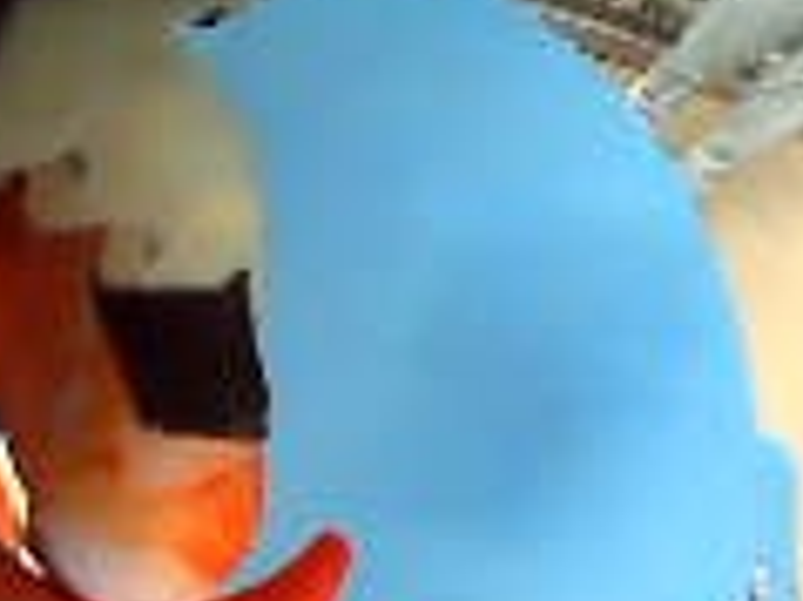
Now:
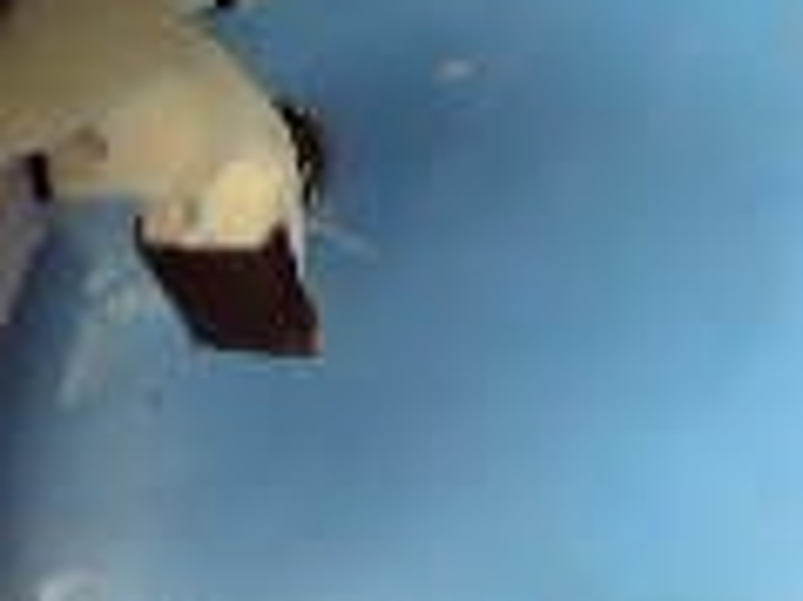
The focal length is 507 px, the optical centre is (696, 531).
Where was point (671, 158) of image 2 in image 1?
[488, 327]
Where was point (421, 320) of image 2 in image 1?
[291, 442]
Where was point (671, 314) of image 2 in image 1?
[473, 443]
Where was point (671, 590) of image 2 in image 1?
out of view
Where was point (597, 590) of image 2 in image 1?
out of view
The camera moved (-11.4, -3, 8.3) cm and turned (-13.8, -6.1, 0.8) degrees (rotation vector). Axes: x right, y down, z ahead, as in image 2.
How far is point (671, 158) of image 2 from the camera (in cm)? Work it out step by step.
Match in image 1: (488, 327)
Lens distortion: too large to triangulate
Depth ≈ 24.7 cm
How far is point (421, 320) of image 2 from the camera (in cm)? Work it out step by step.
Match in image 1: (291, 442)
Lens distortion: too large to triangulate
Depth ≈ 18.7 cm
